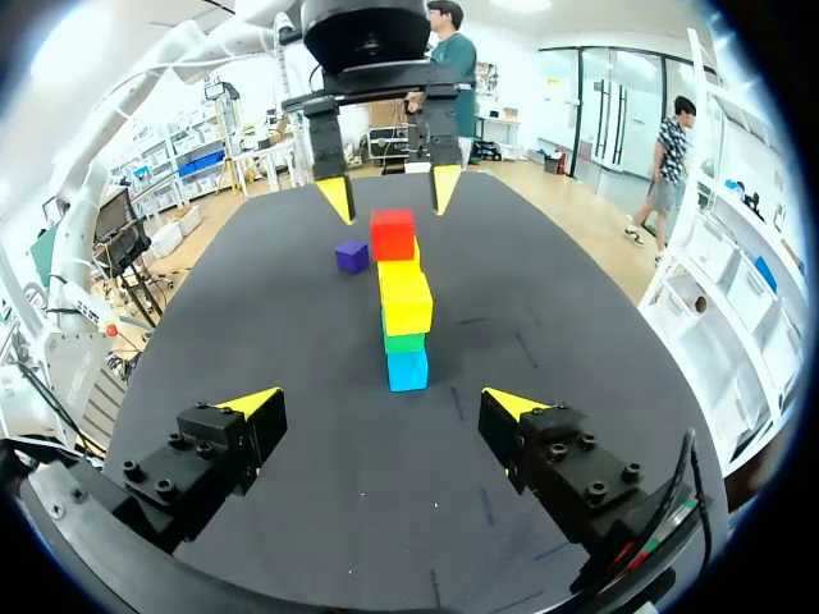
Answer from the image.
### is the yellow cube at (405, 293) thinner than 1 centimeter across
No.

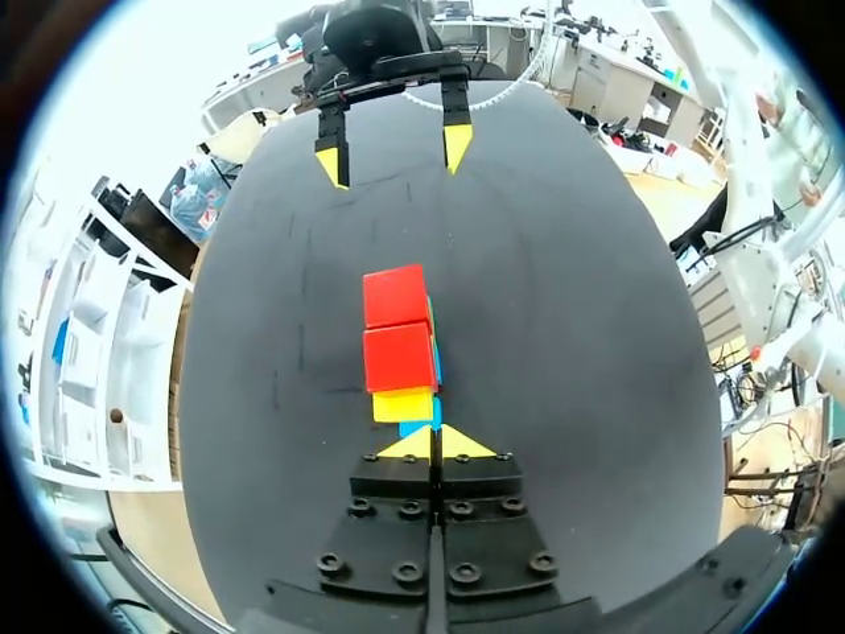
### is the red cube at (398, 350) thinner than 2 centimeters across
No.

